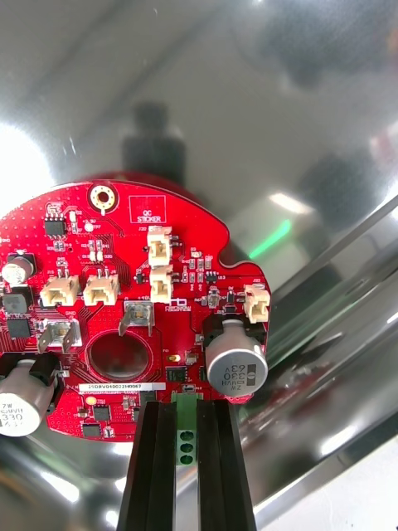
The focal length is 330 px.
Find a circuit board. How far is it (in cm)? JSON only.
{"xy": [124, 295], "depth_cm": 9.8}
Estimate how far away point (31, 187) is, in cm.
10.4
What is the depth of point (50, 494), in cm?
14.4
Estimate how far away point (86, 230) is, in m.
0.090
